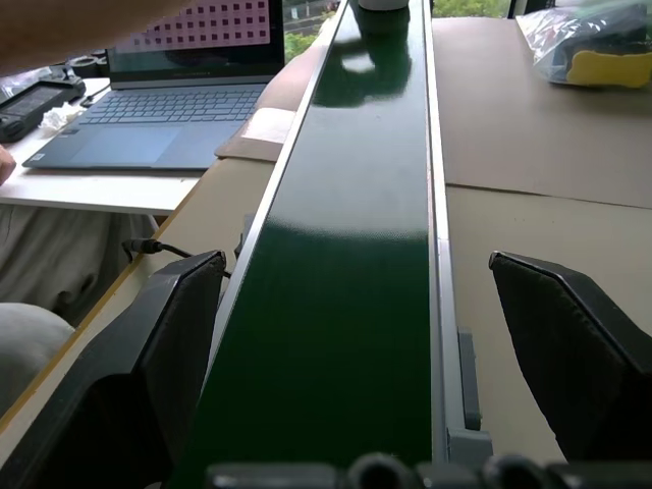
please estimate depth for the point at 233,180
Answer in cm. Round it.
Depth: 33cm.
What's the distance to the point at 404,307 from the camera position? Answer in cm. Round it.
I'd say 15cm.
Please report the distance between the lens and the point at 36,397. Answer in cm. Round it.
That's 21cm.
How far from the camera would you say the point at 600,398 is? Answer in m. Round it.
It's roughly 0.06m from the lens.
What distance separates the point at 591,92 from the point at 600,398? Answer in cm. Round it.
43cm
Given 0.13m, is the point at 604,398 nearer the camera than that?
Yes.
